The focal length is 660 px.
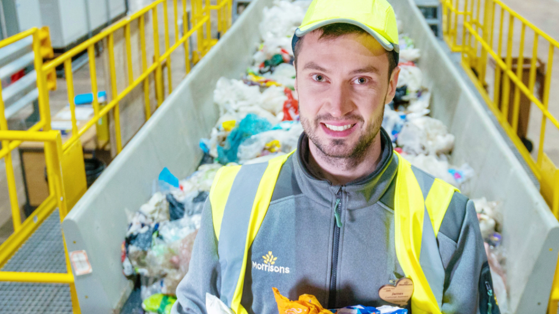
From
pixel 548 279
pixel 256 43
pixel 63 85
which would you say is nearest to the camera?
pixel 548 279

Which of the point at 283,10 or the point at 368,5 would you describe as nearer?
the point at 368,5

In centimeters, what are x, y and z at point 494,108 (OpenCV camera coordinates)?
(205, -47, 619)

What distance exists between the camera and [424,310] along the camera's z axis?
1669 millimetres

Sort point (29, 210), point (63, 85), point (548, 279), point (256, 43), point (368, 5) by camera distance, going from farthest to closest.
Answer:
1. point (63, 85)
2. point (256, 43)
3. point (29, 210)
4. point (548, 279)
5. point (368, 5)

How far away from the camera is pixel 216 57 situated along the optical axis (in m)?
6.48

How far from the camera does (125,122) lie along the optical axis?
6.26 meters

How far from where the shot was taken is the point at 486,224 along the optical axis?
3.74 meters

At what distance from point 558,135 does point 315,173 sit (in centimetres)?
695

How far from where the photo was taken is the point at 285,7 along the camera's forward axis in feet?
31.5

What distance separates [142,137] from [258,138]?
0.97 m

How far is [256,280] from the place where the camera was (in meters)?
1.74

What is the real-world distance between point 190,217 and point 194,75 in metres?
2.12

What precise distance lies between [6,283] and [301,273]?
2.50m

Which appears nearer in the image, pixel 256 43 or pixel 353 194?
pixel 353 194

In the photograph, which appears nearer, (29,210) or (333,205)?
(333,205)

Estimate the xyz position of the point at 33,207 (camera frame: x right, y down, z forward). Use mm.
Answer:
(-2049, 428, 5798)

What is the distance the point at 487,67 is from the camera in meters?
10.6

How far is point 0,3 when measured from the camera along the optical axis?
8.14m

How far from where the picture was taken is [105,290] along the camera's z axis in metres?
3.24

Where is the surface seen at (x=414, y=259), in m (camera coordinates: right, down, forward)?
(0.34, 0.26, 1.66)

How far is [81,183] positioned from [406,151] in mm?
2447

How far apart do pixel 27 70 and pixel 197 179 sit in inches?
212
